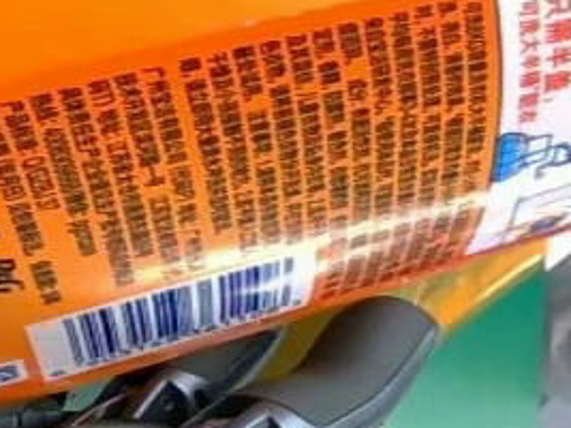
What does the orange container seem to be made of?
Shiny plastic
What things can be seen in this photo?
An orange container with a printed label and barcode, dark grey gripper fingers, and a green surface are in view.
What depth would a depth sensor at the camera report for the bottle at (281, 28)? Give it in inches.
about 4.2in
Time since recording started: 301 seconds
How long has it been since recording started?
It has been 301 seconds since recording started.
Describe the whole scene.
A tilted orange container fills most of the close-up view, with blurry dark Chinese text and a barcode on its label. Dark grey gripper parts sit below it, and a green surface shows at the lower right.
